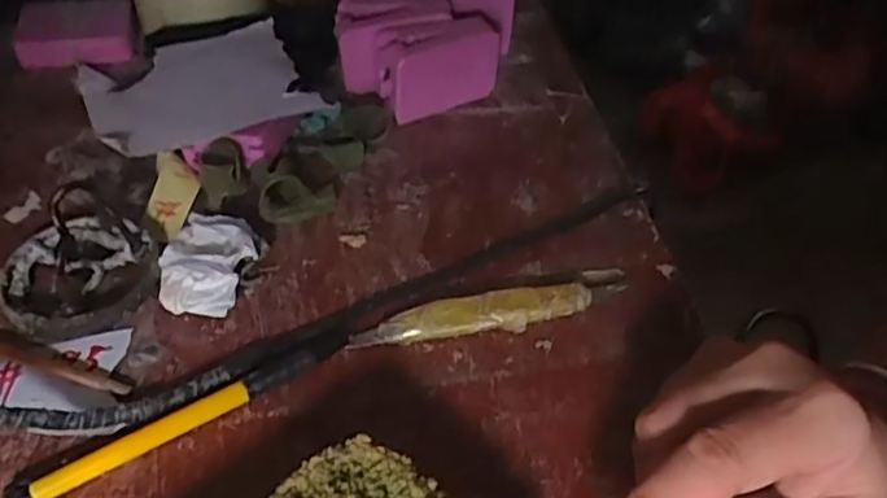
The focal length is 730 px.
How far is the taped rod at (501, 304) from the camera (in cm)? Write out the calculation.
Edge pixels: (363, 331), (617, 281)
Actual span: about 11.8 cm
Span in the image = sqrt((617 - 363)^2 + (331 - 281)^2) = 259 px
Distance from the camera = focal length * actual span / span in the image = 730 * 11.8 / 259 = 33.3 cm
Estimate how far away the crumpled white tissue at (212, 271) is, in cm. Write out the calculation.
Edge pixels: (162, 252), (265, 251)
Actual span: about 4.7 cm
Span in the image = sqrt((265 - 162)^2 + (252 - 251)^2) = 103 px
Distance from the camera = focal length * actual span / span in the image = 730 * 4.7 / 103 = 33.3 cm
